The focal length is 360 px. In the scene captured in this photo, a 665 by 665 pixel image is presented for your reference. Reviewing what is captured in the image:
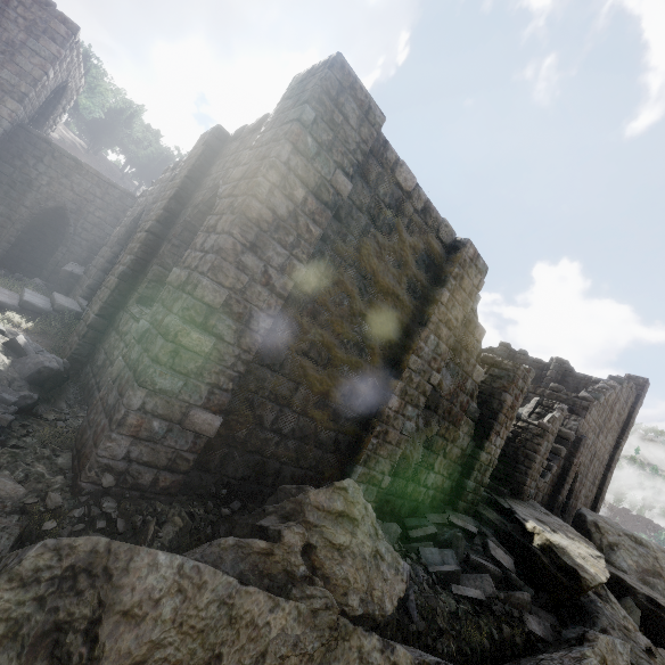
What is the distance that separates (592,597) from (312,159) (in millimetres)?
15039

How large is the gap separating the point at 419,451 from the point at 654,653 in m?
8.40

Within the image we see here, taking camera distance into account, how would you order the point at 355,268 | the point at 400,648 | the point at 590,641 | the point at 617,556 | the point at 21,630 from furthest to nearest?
the point at 617,556 > the point at 590,641 > the point at 355,268 > the point at 400,648 > the point at 21,630

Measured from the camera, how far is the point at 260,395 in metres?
6.18

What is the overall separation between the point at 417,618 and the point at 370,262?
655 cm

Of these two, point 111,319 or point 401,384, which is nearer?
point 401,384

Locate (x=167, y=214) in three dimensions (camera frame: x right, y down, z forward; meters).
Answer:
(-4.07, -2.93, 9.01)

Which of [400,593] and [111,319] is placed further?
[111,319]

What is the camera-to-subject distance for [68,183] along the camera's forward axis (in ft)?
55.1

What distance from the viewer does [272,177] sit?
17.2 ft

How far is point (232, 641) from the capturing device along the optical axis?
3.73 meters

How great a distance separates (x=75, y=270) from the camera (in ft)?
51.9

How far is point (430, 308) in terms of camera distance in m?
8.21

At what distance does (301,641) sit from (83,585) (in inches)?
93.8

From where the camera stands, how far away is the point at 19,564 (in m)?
3.06

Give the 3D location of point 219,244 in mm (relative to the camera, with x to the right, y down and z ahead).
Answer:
(-1587, -1248, 5112)

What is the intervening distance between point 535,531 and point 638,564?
1086cm

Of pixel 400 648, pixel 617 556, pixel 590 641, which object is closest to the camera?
pixel 400 648

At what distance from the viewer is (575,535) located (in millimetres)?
12419

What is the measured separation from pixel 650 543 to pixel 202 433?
22.9 meters

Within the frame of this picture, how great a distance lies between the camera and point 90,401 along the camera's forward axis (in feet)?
22.9

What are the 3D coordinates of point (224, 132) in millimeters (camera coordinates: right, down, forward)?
(-2789, -5211, 9410)

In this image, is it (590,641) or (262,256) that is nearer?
(262,256)
